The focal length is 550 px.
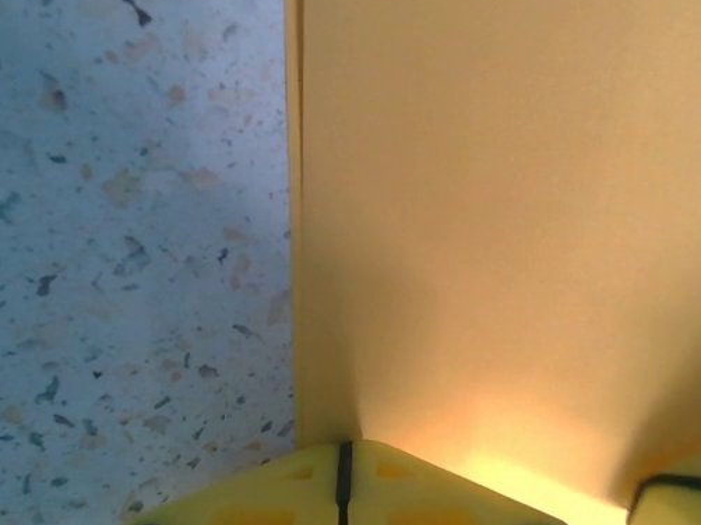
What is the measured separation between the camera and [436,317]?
8.3 centimetres

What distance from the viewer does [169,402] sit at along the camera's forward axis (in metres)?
0.074

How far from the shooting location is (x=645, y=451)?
11.1 centimetres

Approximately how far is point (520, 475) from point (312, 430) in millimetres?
43

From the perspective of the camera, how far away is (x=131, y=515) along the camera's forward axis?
0.256 feet

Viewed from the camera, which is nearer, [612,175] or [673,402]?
[612,175]

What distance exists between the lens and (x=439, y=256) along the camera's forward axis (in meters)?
0.080

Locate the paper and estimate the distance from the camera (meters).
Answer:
(517,186), 0.080 meters

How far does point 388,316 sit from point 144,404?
36mm

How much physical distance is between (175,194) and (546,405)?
73 millimetres

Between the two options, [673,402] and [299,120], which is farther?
[673,402]

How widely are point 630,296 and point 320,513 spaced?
65 millimetres

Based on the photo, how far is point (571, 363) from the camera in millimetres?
96

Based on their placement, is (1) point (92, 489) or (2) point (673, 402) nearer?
(1) point (92, 489)

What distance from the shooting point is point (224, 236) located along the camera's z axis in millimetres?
70

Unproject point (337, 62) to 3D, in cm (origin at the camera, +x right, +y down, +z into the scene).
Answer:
(-0.2, -2.4, 6.5)

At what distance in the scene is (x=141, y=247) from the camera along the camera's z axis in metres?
0.065

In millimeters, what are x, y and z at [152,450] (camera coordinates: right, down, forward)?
(-28, 27, 76)
